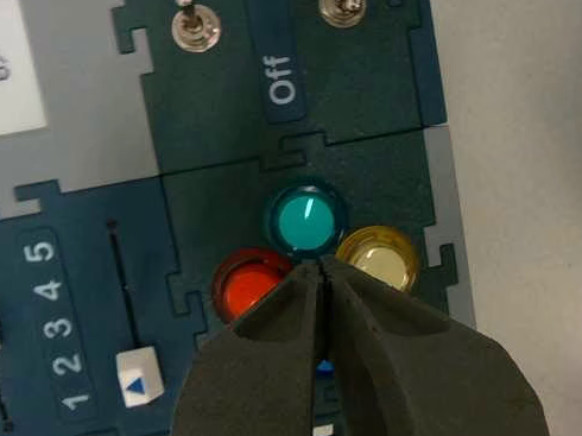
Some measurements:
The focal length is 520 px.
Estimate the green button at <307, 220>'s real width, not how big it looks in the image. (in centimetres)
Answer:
2.1cm
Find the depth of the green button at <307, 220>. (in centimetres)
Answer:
18.5cm
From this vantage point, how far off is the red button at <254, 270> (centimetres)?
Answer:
18.7cm
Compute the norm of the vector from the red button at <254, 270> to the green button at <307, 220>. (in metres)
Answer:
0.026m
